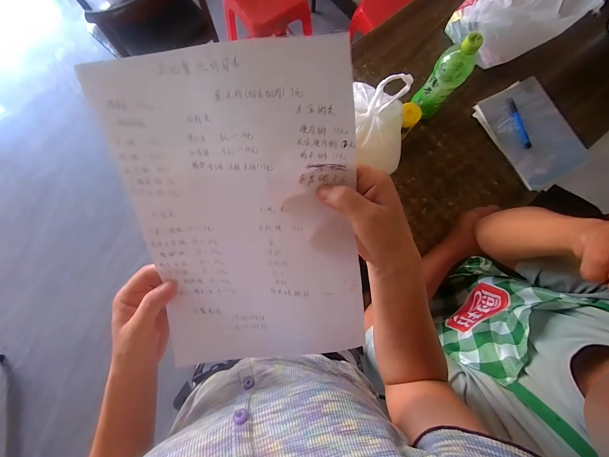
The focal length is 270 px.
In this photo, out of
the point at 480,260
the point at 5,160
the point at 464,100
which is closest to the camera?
the point at 464,100

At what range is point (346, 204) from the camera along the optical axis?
21.6 cm

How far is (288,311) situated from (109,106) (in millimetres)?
236

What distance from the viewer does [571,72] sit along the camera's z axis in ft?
2.288

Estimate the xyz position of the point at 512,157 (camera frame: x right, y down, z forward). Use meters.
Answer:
(0.505, -0.171, 0.657)

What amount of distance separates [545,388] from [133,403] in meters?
0.500

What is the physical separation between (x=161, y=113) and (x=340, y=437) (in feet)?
0.944

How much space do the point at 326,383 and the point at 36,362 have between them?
1673mm

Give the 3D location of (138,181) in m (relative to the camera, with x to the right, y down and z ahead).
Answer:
(-0.148, -0.042, 0.241)

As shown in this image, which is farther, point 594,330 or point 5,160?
point 5,160

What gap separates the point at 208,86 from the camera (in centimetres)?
20.6

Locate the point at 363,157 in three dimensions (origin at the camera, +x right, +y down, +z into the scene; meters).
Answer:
(0.113, -0.135, 0.515)

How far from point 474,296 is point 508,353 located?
177mm

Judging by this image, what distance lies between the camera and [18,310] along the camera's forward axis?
1.333 metres

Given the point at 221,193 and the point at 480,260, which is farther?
the point at 480,260

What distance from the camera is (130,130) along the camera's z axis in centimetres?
22.2

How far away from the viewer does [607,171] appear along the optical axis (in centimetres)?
106.5

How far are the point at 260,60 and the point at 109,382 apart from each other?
1.105ft

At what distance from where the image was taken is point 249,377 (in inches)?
12.52

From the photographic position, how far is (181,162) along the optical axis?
0.235m

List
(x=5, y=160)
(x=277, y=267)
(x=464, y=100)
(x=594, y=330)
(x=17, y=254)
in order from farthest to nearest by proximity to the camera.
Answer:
(x=5, y=160), (x=17, y=254), (x=464, y=100), (x=594, y=330), (x=277, y=267)

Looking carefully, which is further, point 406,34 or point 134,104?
point 406,34

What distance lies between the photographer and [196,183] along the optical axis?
241 mm
